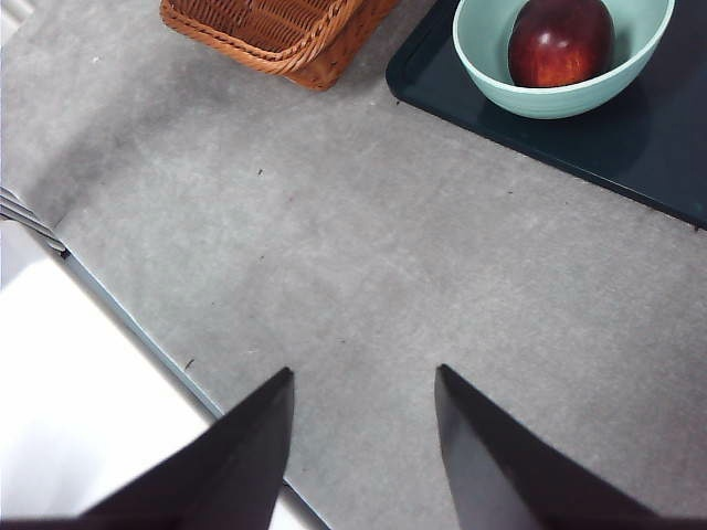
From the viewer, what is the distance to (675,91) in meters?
0.303

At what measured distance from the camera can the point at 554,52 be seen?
0.934 feet

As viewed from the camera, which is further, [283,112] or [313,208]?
[283,112]

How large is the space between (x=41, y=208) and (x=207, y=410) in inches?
11.51

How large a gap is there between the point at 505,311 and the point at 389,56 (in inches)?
9.06

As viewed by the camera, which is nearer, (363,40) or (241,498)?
(241,498)

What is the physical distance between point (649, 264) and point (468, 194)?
11.2 centimetres

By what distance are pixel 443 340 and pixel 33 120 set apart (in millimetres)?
519

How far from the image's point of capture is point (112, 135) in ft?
1.598

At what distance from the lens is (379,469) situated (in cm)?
28.2

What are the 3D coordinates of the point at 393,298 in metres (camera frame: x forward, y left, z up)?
(0.318, -0.020, -0.023)

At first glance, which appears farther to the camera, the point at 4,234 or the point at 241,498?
the point at 4,234

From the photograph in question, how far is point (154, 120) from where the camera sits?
1.550 feet

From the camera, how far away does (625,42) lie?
310 mm

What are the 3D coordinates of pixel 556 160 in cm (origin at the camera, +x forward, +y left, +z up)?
(30.9, -12.0, 6.4)

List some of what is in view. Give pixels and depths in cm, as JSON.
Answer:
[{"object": "bowl", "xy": [552, 98], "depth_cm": 27.3}, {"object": "plum", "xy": [559, 41], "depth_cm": 28.2}]

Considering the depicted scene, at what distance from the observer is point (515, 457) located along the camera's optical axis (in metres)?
0.080

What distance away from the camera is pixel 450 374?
116mm
